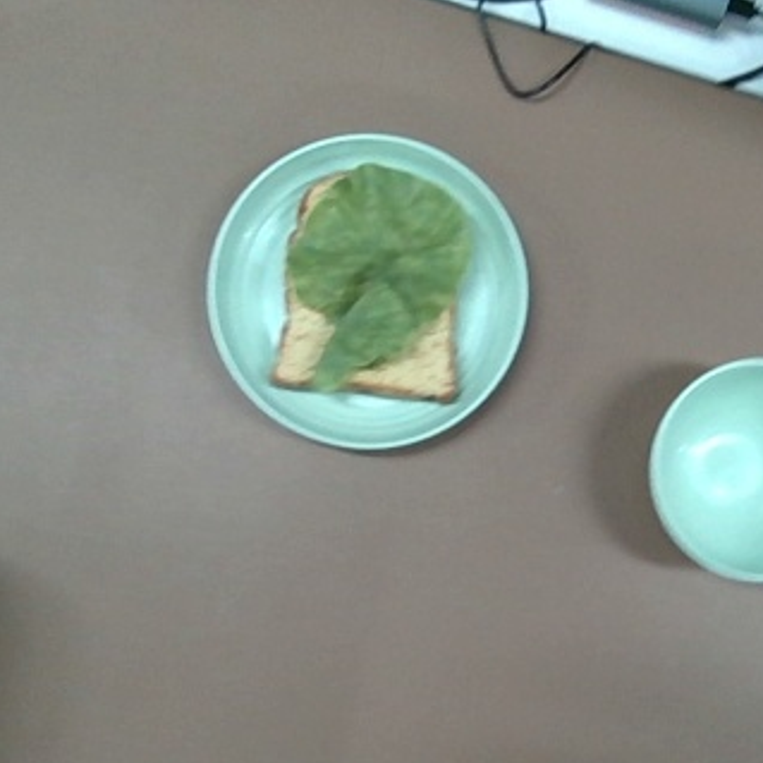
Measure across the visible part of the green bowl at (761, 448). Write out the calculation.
Physical size: about 13.6 cm
Edges: (761, 359), (761, 580)
Size in the image = 580 - 359 = 221 px
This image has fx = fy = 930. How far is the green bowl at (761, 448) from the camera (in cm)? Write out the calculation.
Depth = focal length * physical size / size in the image = 930 * 13.6 / 221 = 57.2 cm
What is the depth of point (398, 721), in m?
0.600
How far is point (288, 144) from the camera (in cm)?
60.2
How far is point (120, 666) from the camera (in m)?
0.592
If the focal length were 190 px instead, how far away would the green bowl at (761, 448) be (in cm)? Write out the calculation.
Depth = focal length * physical size / size in the image = 190 * 13.6 / 221 = 11.7 cm
